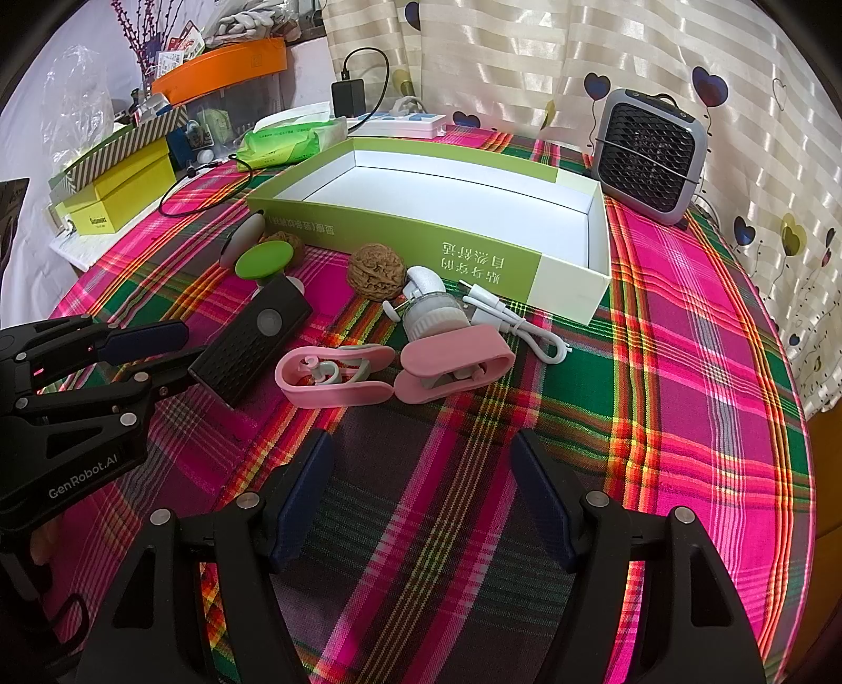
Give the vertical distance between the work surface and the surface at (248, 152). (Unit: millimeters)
25 millimetres
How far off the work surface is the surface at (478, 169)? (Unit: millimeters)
18 millimetres
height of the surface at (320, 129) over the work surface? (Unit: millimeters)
40 millimetres
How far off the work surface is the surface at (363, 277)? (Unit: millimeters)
18 millimetres
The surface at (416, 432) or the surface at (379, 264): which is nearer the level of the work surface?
The surface at (416, 432)
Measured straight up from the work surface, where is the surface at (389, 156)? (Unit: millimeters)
19 millimetres
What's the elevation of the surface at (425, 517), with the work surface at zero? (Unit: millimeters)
0 millimetres
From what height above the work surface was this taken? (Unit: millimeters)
121 millimetres
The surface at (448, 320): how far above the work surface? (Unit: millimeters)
25 millimetres
